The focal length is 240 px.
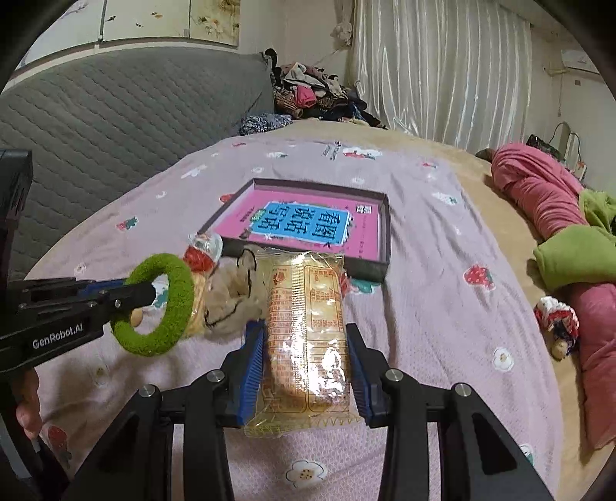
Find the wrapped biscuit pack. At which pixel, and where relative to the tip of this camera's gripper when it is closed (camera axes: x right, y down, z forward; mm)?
(305, 327), offset (-1, -10, -23)

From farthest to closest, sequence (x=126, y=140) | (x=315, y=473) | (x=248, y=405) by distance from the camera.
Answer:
(x=126, y=140), (x=315, y=473), (x=248, y=405)

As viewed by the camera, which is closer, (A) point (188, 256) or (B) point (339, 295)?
(B) point (339, 295)

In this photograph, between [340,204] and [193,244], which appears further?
[340,204]

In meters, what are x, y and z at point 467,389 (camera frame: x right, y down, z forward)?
(0.057, 0.042, 0.061)

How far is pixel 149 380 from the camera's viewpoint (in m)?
0.190

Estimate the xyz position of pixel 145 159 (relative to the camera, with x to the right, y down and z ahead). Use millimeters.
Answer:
(-588, -402, 652)

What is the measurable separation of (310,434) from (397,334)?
0.140 metres

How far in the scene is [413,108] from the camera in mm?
1851

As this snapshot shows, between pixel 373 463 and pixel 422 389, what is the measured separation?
15.1 centimetres

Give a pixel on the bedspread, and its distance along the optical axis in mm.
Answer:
(442, 308), 272 mm

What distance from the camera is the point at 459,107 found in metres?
1.701

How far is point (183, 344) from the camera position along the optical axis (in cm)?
23.4

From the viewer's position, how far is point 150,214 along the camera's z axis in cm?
45.0

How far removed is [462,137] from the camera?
1.916 metres

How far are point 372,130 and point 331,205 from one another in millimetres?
1150

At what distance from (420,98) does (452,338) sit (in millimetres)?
2611

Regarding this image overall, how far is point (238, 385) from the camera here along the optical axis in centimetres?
7.3

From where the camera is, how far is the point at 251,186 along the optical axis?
20.24 inches
